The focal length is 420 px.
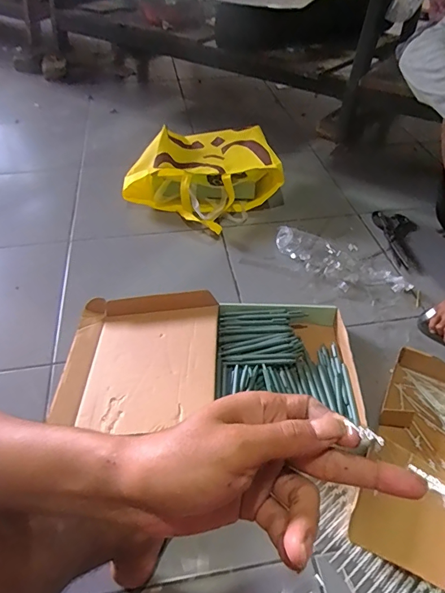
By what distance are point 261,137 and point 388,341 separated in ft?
2.466

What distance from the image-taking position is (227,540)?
0.609m

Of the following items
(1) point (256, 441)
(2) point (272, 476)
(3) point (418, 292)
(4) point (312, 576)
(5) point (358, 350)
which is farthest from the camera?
(3) point (418, 292)

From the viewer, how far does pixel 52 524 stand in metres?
0.348

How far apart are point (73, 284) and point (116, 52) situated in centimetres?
173.7

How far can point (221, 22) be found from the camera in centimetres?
149.4

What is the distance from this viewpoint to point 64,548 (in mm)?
360

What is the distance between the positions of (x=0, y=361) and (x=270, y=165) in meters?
0.835

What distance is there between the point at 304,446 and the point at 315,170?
4.250 feet

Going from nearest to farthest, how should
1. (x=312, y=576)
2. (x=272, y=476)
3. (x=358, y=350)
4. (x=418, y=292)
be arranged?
(x=272, y=476), (x=312, y=576), (x=358, y=350), (x=418, y=292)

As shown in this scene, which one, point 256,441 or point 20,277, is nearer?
point 256,441

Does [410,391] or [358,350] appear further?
[358,350]

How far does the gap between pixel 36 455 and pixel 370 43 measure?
1.414 meters

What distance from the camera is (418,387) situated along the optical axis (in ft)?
2.605

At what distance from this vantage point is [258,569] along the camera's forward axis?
0.588 metres

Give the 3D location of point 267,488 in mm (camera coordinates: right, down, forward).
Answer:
(27, 114, 248)

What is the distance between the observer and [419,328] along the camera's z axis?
2.965 ft

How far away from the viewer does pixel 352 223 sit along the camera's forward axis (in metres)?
1.147

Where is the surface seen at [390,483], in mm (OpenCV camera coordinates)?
(93, 103, 231)

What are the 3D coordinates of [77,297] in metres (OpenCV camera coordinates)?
(-0.339, 0.003, 0.974)

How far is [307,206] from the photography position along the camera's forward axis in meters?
1.267

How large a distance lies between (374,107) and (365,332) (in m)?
1.199

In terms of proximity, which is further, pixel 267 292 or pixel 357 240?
pixel 357 240
